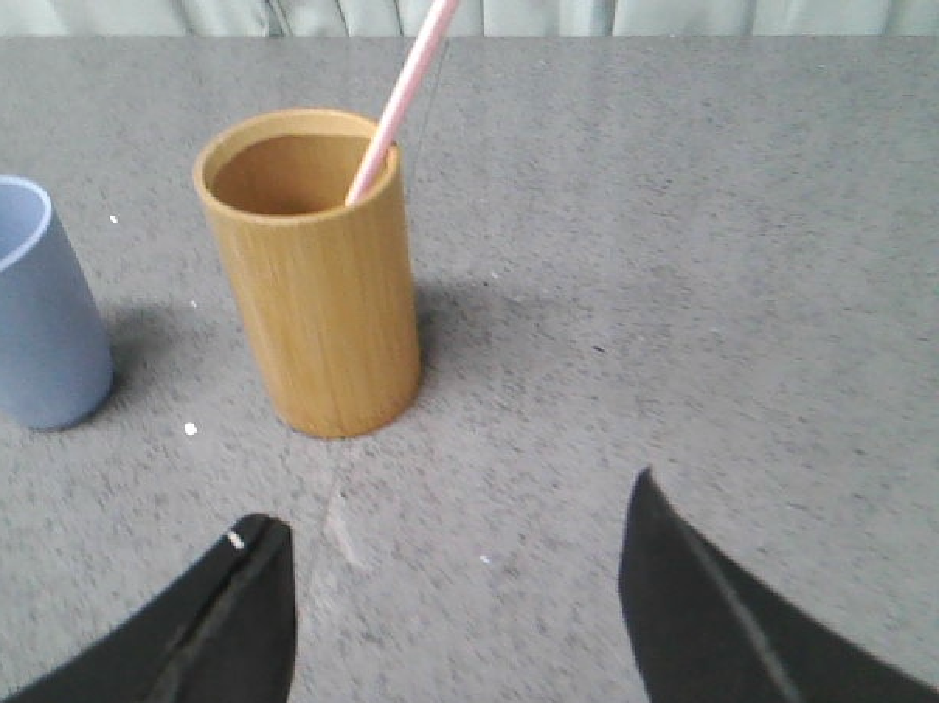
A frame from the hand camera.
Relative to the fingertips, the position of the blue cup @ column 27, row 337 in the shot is higher.
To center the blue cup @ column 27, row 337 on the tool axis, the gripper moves 183 millimetres left and 40 millimetres down.
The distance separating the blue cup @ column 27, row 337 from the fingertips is 287 millimetres.
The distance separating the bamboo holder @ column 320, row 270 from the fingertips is 195 millimetres.
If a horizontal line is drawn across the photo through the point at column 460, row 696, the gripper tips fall above it.
